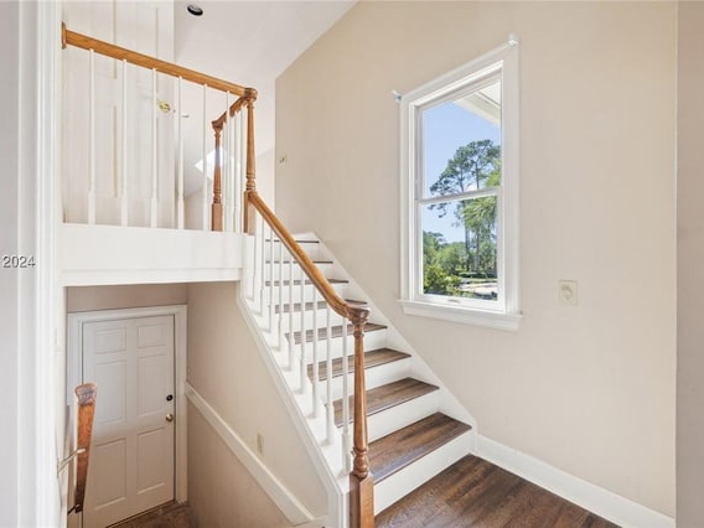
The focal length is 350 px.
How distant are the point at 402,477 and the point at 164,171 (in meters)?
2.64

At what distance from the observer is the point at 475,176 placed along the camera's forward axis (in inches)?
91.9

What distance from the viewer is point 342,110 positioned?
3.32m

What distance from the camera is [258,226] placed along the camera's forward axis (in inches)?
91.2

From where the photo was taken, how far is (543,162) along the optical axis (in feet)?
6.45

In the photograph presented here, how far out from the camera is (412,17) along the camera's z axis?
264 cm

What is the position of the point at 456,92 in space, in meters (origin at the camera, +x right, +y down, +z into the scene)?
(0.71, -1.17, 2.42)

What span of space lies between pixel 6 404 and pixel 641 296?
218 cm

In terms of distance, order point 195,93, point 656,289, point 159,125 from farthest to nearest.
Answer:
point 195,93, point 159,125, point 656,289

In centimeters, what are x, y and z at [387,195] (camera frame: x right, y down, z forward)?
(28, -56, 285)

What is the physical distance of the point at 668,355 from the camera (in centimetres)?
159

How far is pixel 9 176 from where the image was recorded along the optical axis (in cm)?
48

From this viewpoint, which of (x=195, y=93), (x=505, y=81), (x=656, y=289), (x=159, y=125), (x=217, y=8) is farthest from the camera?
(x=195, y=93)

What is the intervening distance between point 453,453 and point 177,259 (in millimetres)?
2033

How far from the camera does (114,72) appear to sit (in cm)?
238

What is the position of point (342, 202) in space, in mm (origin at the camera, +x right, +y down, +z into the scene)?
(-96, -585, 3322)

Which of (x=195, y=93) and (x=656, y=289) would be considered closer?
(x=656, y=289)

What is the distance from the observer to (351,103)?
3.23 meters

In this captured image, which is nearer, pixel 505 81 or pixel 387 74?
pixel 505 81

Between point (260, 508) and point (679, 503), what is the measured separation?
2.39 meters

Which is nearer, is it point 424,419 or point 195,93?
point 424,419

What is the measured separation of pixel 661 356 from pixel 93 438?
13.9 ft

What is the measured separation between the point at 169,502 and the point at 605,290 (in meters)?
4.31
